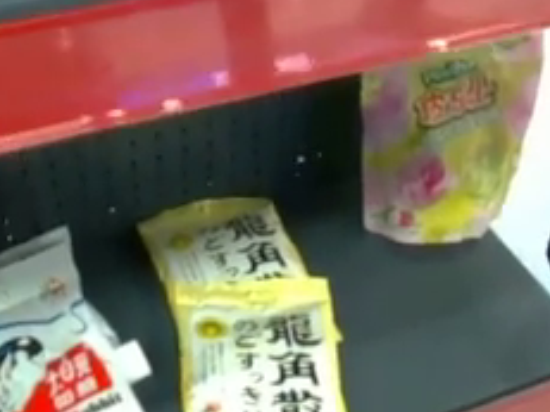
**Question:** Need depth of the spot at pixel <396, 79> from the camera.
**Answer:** Around 0.694 m.

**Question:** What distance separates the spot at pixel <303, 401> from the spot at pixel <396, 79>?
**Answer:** Around 0.287 m.

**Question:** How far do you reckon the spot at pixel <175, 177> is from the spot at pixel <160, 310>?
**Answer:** Around 0.130 m.

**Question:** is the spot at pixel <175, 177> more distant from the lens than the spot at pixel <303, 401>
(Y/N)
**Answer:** Y.

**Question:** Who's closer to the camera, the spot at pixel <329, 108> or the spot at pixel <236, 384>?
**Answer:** The spot at pixel <236, 384>.

